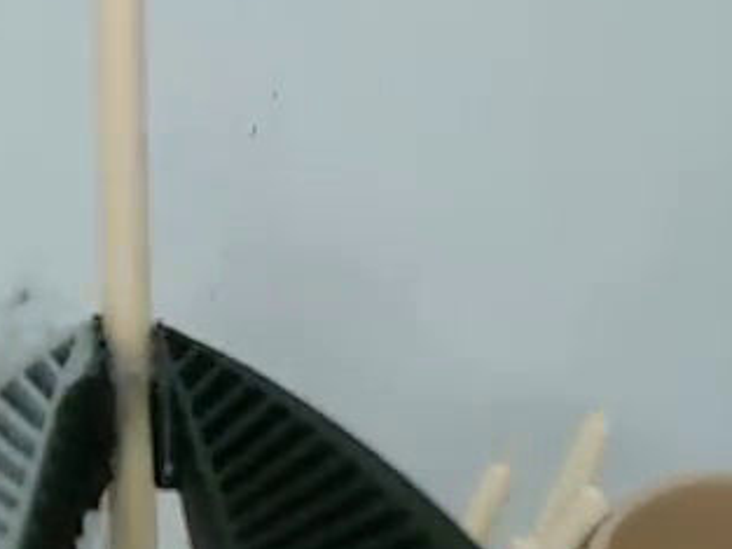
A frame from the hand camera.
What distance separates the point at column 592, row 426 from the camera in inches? 15.4 in
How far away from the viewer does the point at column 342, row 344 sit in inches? 14.3 in
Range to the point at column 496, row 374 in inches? 14.9 in
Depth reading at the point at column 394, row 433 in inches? 15.2 in
